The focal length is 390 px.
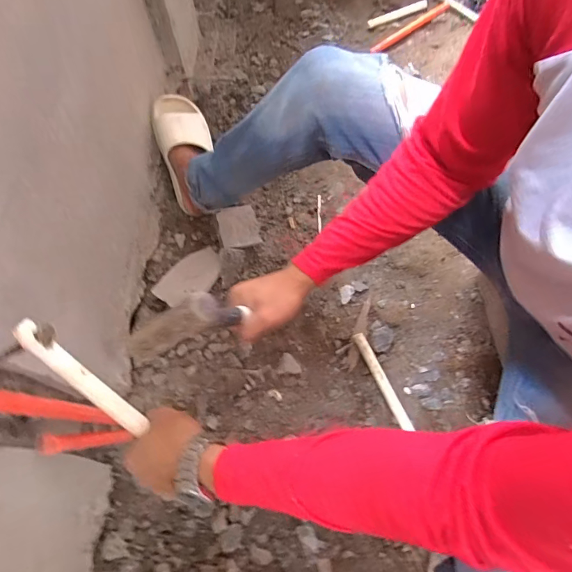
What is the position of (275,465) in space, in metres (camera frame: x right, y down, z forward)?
(-0.010, 0.158, 0.344)

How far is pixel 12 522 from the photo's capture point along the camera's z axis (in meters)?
0.444

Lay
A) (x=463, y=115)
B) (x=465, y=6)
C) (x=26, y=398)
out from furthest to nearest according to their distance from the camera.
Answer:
(x=465, y=6) > (x=26, y=398) > (x=463, y=115)

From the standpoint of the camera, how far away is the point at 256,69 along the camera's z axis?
1.156 meters

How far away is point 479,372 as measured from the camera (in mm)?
741

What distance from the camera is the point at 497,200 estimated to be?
0.472m

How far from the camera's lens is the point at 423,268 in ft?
2.674

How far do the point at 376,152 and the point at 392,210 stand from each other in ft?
0.408

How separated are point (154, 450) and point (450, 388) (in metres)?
0.572

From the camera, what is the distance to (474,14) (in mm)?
1150

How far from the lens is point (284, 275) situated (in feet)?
1.542

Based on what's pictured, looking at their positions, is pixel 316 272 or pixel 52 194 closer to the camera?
pixel 316 272

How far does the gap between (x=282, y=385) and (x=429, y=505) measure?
0.479 metres

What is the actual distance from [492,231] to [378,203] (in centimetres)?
16.8

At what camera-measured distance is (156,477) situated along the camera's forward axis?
0.375 meters

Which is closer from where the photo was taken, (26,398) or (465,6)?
(26,398)

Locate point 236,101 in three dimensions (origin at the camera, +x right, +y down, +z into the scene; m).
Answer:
(-0.139, -0.516, 1.089)

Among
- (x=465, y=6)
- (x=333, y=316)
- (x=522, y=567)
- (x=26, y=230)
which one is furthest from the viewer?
(x=465, y=6)

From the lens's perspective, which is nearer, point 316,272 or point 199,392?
point 316,272

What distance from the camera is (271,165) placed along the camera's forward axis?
640 mm

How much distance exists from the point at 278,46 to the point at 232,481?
1.257 metres

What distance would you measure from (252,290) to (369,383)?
0.400 meters

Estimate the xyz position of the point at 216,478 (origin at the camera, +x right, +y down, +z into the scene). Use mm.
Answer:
(-63, 175, 354)
